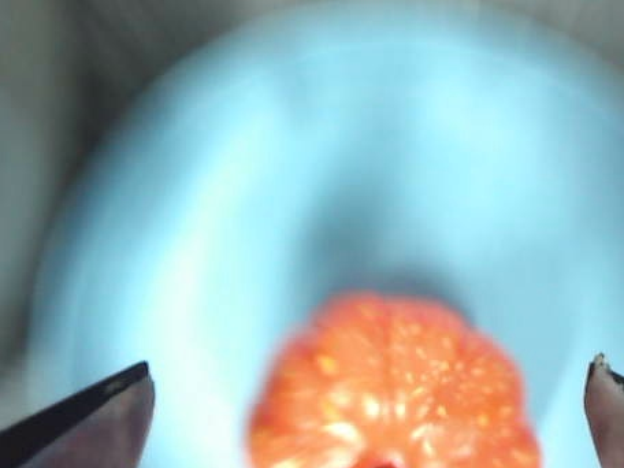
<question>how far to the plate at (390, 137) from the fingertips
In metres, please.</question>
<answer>0.093 metres</answer>
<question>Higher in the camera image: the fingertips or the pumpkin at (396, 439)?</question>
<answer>the fingertips</answer>
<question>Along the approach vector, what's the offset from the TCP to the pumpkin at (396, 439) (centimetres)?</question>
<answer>0.5 centimetres</answer>
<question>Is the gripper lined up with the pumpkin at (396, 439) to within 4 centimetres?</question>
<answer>yes</answer>
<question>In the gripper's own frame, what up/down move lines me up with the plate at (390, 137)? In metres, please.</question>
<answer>0.037 metres up</answer>
